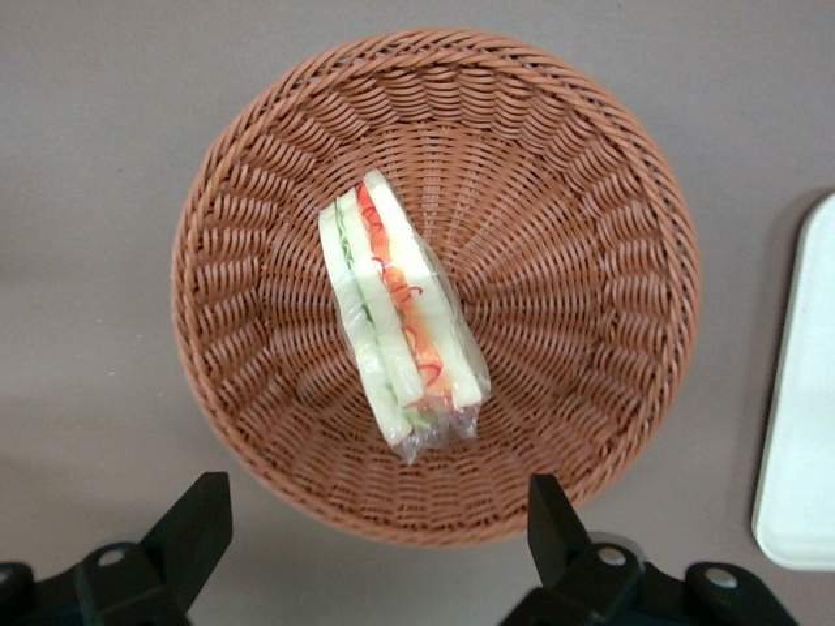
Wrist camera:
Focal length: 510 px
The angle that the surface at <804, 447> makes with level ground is 0 deg.
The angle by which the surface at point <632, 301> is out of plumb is 29 deg.
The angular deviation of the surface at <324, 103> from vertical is 27 deg.
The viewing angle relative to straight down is 13 deg.
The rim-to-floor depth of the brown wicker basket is 4.6 cm.
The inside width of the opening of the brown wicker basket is 27.3 cm.
